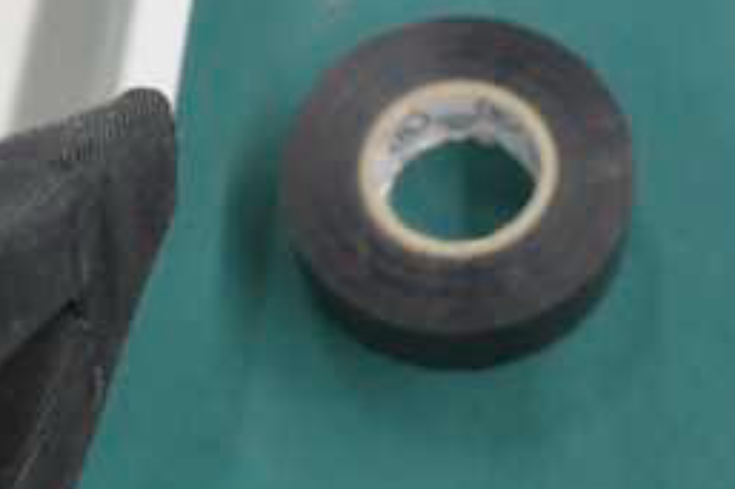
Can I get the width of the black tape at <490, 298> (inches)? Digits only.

2.5

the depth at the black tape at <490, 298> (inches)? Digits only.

12.8

